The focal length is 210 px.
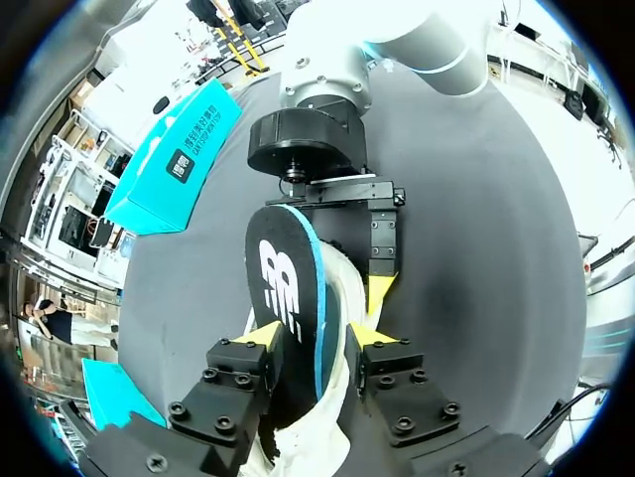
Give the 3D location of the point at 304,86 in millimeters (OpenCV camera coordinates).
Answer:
(-11, -143, 152)

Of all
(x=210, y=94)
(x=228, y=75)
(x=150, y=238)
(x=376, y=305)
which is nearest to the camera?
(x=376, y=305)

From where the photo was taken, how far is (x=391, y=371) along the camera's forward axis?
7.0 cm

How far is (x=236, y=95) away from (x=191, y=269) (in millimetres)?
610

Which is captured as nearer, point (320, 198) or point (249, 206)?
point (320, 198)

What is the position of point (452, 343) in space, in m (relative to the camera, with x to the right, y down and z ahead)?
(0.129, 0.094, 0.150)

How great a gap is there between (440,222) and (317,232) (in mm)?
141

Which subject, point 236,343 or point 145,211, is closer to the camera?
point 236,343

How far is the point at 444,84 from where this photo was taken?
171 millimetres

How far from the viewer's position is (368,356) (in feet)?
0.242

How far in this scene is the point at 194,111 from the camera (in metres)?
0.330

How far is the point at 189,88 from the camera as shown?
1.744 metres

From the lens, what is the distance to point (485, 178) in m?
0.189

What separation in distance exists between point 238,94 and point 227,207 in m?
0.520

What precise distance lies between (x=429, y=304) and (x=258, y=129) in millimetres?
204

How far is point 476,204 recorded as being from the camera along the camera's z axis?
185 millimetres

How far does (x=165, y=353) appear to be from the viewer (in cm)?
26.7
